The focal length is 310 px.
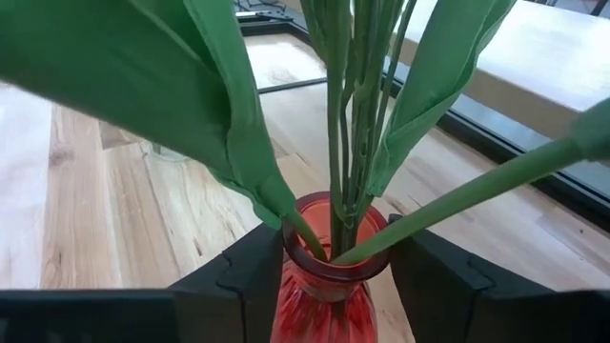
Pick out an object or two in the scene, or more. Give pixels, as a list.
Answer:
- red ribbed glass vase [328, 276]

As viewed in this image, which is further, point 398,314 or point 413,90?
point 398,314

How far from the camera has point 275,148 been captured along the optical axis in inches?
12.71

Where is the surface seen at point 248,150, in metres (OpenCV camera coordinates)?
(-0.013, -0.005, 0.068)

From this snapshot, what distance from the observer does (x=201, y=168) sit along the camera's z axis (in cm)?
29.0

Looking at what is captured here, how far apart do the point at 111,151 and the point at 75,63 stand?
30.3 cm

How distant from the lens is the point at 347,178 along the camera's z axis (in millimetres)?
90

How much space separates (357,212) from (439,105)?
38 millimetres

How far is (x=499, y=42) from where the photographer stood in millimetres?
161

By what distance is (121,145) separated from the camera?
0.31 m

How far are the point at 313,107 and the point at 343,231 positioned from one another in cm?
31.7

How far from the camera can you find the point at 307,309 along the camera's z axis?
0.380ft

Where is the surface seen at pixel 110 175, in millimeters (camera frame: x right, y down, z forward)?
(-174, 2, 272)

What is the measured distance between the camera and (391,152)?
8.6 centimetres

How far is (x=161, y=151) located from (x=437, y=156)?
284 mm

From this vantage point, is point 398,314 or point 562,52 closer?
point 562,52

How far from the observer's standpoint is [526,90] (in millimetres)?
111

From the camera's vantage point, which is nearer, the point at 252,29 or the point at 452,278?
the point at 452,278
